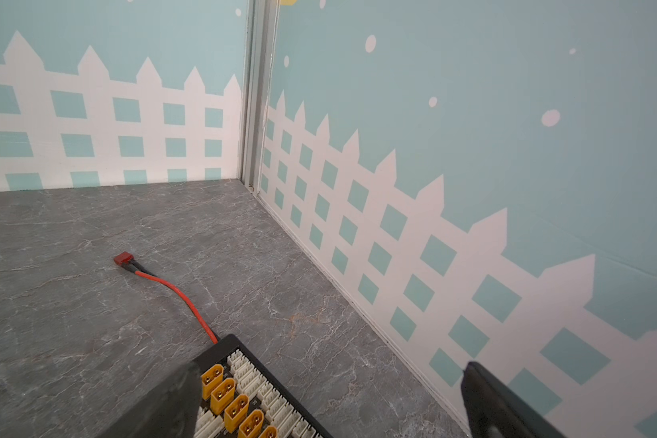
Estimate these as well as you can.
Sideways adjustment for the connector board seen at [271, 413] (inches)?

Left by 2 inches

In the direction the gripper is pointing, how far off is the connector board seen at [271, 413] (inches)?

2 inches

